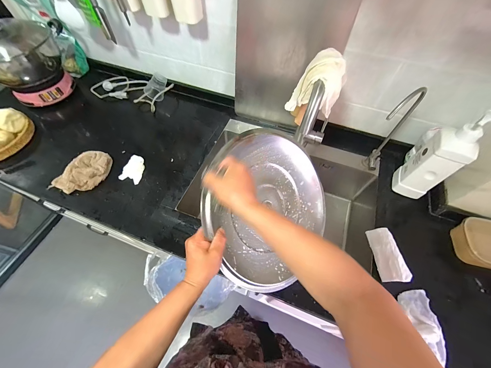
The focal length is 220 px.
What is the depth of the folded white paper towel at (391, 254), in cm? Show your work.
Opposite edges: (378, 228), (398, 281)
True span: about 14.3 cm
Span in pixels = sqrt((398 - 378)^2 + (281 - 228)^2) = 57 px
Depth = focal length * true span / span in pixels = 220 * 14.3 / 57 = 55.2 cm
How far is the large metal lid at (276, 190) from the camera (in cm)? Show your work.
Opposite edges: (262, 127), (262, 292)
True span: about 36.0 cm
Span in pixels = 292 - 127 = 165 px
Depth = focal length * true span / span in pixels = 220 * 36.0 / 165 = 48.0 cm
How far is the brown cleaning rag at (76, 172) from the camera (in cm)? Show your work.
Opposite edges: (64, 193), (105, 152)
True span: about 17.5 cm
Span in pixels = sqrt((105 - 64)^2 + (193 - 152)^2) = 58 px
Depth = focal length * true span / span in pixels = 220 * 17.5 / 58 = 66.4 cm
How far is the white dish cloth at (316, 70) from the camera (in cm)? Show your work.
Opposite edges: (335, 48), (295, 116)
True span: about 16.5 cm
Span in pixels = sqrt((335 - 295)^2 + (116 - 48)^2) = 79 px
Depth = focal length * true span / span in pixels = 220 * 16.5 / 79 = 45.9 cm
